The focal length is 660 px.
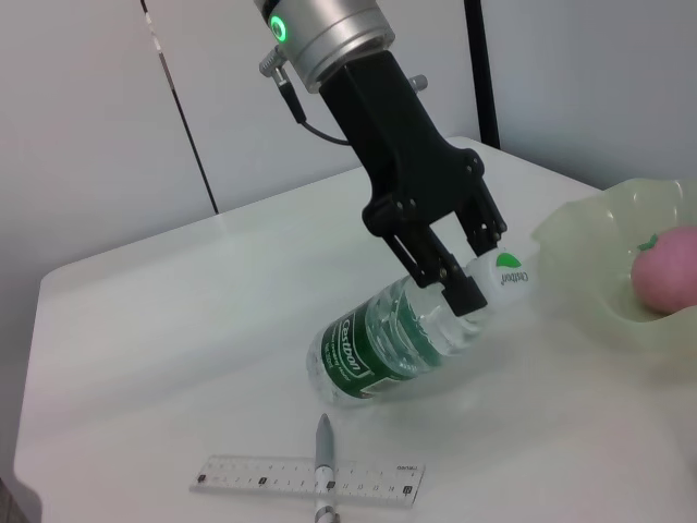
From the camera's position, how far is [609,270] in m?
0.54

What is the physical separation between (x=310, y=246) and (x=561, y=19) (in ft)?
1.20

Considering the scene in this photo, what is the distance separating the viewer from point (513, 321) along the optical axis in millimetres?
523

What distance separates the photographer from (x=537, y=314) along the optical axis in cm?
52.6

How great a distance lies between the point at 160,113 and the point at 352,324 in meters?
0.49

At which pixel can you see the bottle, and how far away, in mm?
(392, 349), 404 mm

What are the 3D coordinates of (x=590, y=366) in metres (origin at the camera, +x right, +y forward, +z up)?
(0.162, 0.459, -0.072)

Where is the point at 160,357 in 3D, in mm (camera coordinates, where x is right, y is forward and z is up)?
(-173, 587, -84)

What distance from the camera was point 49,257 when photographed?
827mm

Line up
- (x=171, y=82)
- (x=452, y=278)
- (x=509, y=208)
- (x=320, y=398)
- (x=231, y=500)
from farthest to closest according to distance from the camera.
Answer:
(x=171, y=82), (x=509, y=208), (x=320, y=398), (x=231, y=500), (x=452, y=278)

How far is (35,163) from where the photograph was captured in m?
0.78

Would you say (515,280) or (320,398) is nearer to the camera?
(515,280)

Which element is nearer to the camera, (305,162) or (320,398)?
(320,398)

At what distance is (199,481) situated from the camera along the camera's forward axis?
1.443 feet

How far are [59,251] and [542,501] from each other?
0.68m

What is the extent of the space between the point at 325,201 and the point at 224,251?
148 millimetres

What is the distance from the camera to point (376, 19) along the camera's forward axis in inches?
13.82

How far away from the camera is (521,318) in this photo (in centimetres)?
52.4
